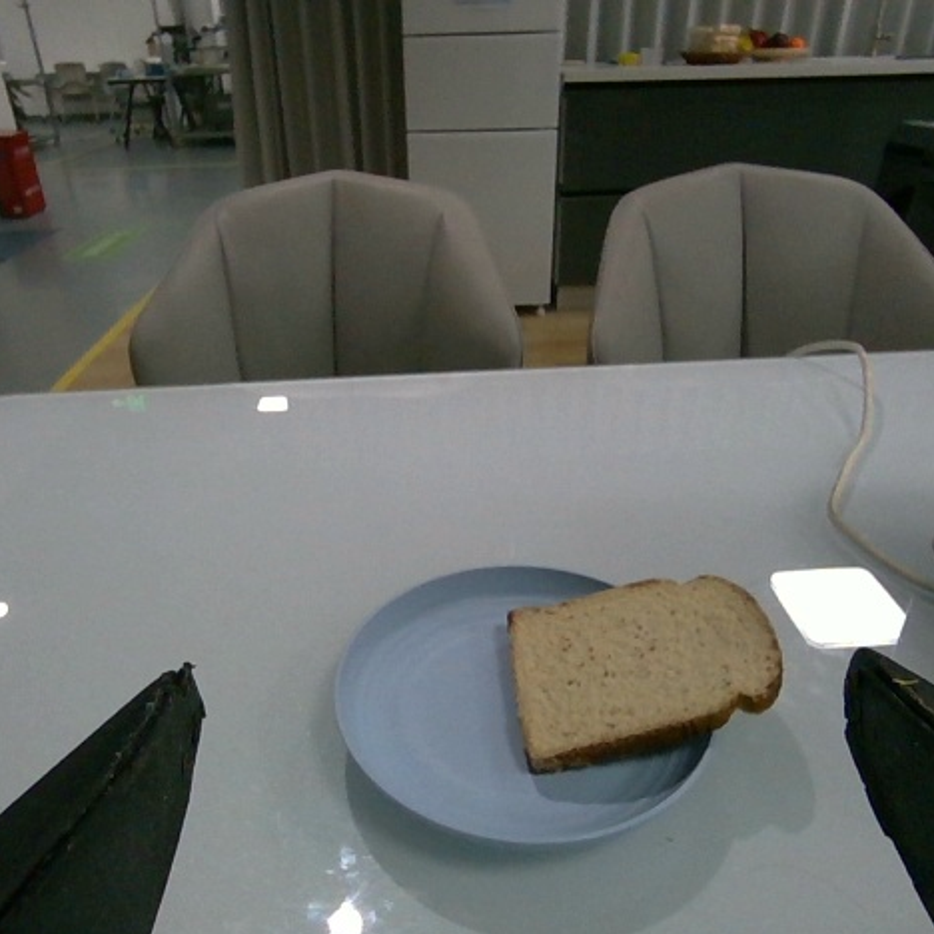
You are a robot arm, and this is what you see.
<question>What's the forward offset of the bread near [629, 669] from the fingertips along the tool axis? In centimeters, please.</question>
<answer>23 cm from the fingertips.</answer>
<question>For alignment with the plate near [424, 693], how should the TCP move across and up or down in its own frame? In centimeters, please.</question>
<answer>The gripper should go 1 cm to the left and 25 cm down.</answer>
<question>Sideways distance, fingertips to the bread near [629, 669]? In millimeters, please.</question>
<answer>95 mm to the right or so.</answer>
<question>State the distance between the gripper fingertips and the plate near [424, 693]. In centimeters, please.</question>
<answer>About 35 cm straight-line.</answer>
